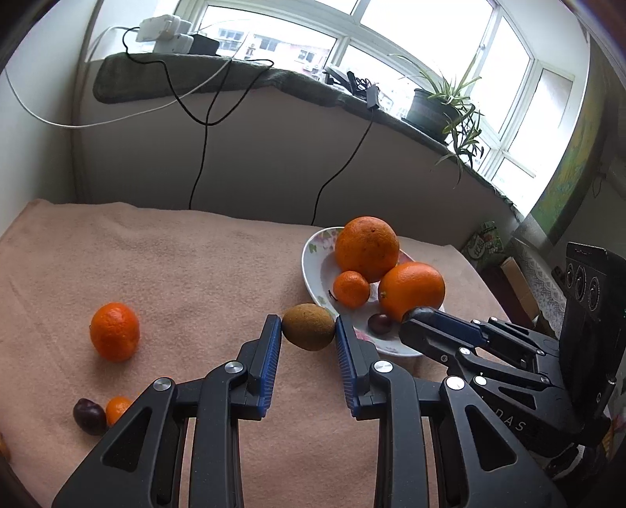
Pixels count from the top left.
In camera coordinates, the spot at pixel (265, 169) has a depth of 389 mm.
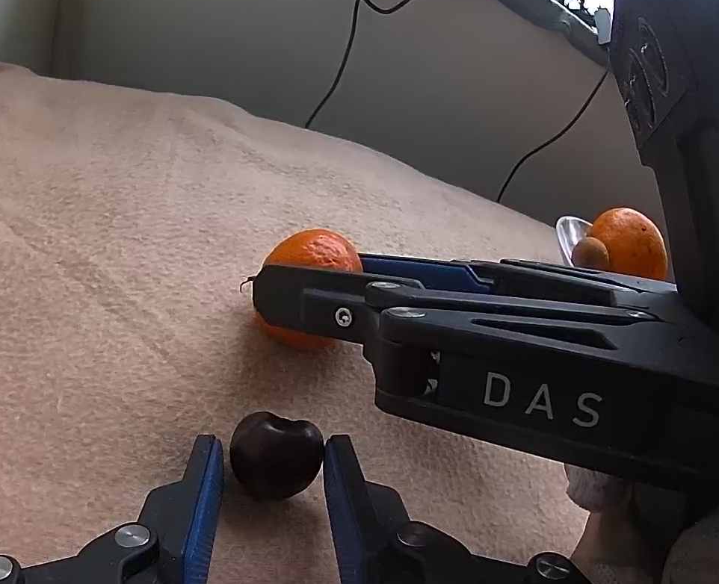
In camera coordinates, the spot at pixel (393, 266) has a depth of 163 mm.
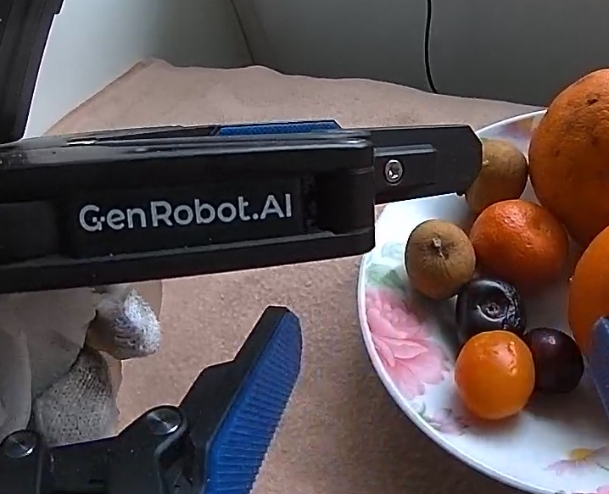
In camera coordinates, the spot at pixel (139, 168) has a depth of 77 mm.
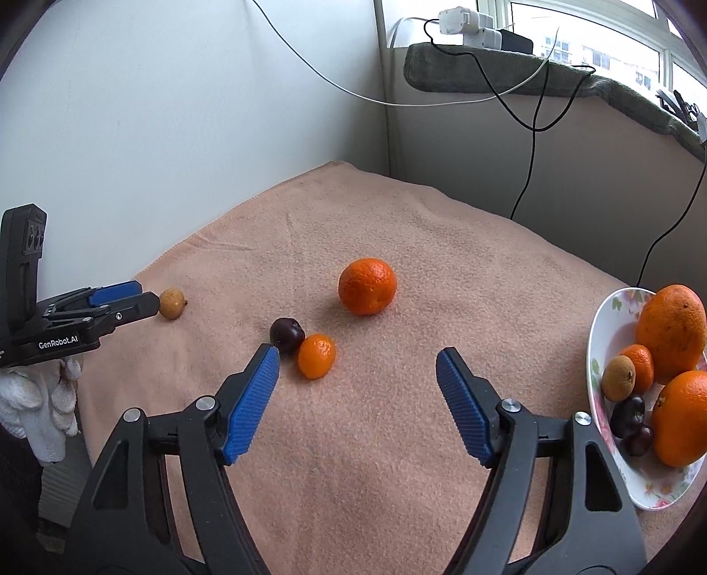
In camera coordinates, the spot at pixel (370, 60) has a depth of 348 mm.
